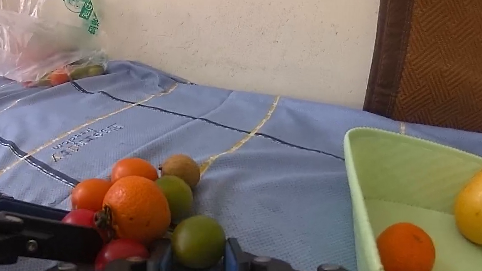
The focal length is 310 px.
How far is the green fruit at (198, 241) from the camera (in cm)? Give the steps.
Physical size: about 2.6 cm
Endpoints: (198, 215), (198, 268)
Size in pixels = 268 - 215 = 53 px
Distance from the camera = focal length * physical size / size in pixels = 310 * 2.6 / 53 = 15.2 cm
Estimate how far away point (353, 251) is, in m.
0.169
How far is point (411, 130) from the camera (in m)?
0.262
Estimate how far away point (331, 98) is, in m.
0.346
